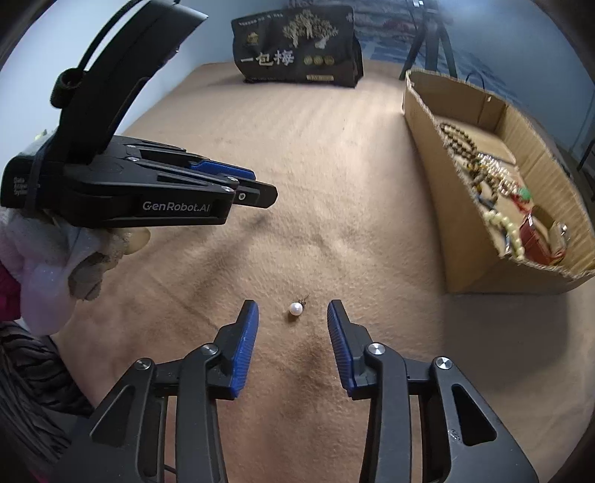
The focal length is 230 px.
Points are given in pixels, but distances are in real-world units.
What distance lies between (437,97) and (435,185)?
0.550ft

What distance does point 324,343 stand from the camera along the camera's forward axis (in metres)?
0.13

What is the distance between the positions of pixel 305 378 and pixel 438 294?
0.10m

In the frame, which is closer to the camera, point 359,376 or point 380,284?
point 359,376

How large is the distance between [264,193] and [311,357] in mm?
115

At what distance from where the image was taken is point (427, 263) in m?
0.14

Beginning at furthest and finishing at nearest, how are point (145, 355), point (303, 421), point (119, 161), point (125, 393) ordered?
1. point (145, 355)
2. point (303, 421)
3. point (119, 161)
4. point (125, 393)

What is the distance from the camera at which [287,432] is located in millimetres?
103

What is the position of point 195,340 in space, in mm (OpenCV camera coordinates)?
(-67, 65, 139)

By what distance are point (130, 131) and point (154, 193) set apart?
46.8cm

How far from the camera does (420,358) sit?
0.11 m

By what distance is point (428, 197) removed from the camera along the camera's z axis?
165 mm

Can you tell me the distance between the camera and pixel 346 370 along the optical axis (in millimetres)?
71

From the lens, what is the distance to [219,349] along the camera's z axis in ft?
0.25

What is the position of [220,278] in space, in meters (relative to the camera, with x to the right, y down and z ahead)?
(-0.052, 0.023, 0.160)

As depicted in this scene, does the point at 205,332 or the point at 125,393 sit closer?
the point at 125,393

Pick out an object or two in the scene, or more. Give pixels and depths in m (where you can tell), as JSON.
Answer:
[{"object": "pale glove", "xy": [48, 260]}, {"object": "long open cardboard box", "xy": [461, 230], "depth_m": 0.106}, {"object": "dark bead strand", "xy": [461, 145]}, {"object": "pale bead strand", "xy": [505, 226]}, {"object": "pearl earring", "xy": [295, 308], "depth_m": 0.137}]

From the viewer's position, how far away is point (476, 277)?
93 mm
